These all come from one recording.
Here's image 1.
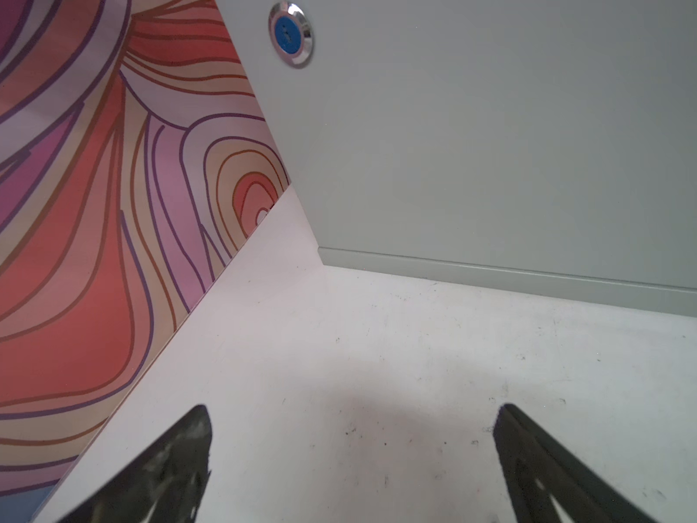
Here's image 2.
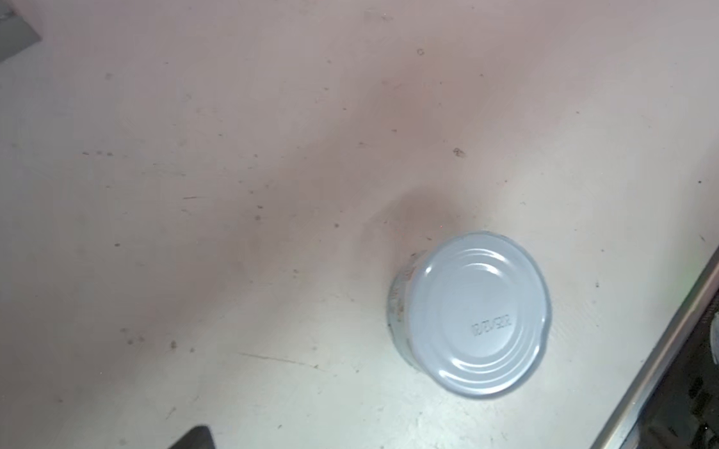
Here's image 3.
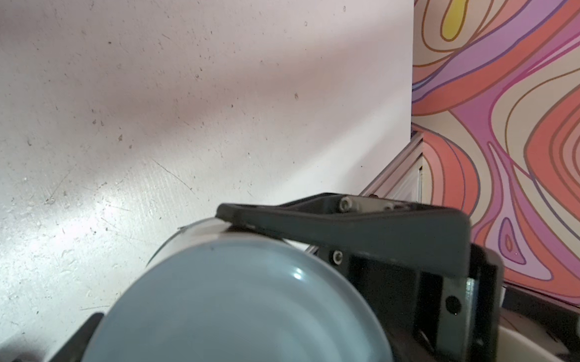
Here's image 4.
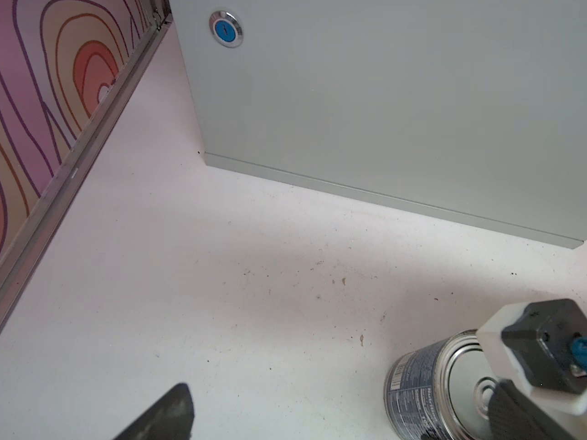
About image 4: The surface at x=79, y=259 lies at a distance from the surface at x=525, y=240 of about 546 millimetres.
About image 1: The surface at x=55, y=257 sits 254 millimetres from the camera.
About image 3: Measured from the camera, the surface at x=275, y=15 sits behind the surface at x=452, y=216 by 181 millimetres.
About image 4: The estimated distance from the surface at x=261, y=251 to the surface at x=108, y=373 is 170 millimetres.
